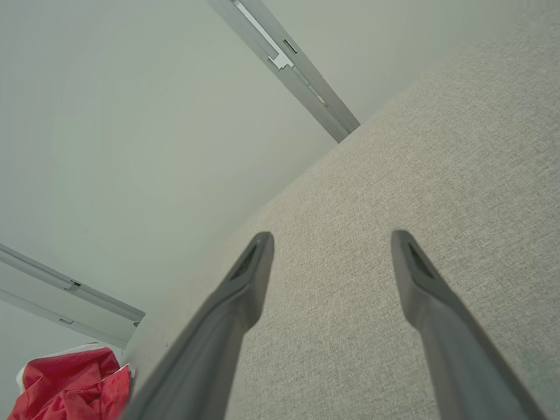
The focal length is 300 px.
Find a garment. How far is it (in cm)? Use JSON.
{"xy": [73, 383], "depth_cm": 40.4}
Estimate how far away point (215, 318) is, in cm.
7.2
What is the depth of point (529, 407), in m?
0.05
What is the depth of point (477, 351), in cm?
6.4
